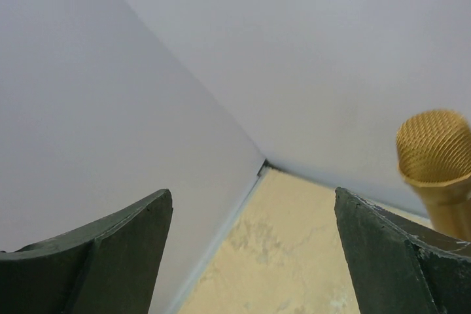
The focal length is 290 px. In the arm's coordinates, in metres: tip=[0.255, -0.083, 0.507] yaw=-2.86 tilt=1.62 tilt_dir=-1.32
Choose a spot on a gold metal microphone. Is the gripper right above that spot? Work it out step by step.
Gold metal microphone: at (441, 154)
Spot straight below the gripper: below the picture
Offset right in the picture ≈ 0.098 m
Offset up in the picture ≈ 0.030 m
Picture right, in the arm's axes = (cos(yaw), sin(yaw)) = (cos(-2.86), sin(-2.86)) = (-0.961, -0.278)
Picture up, in the arm's axes = (-sin(yaw), cos(yaw)) = (0.278, -0.961)
Move = offset right * picture right + offset up * picture up = 0.098 * (-0.961, -0.278) + 0.030 * (0.278, -0.961) = (-0.086, -0.056) m
Goal = tip + move = (0.255, -0.083) + (-0.086, -0.056) = (0.169, -0.139) m
Distance to move = sqrt((-0.086)^2 + (-0.056)^2) = 0.103 m
Lined up (within 0.02 m)? 0.103 >= 0.02, so no
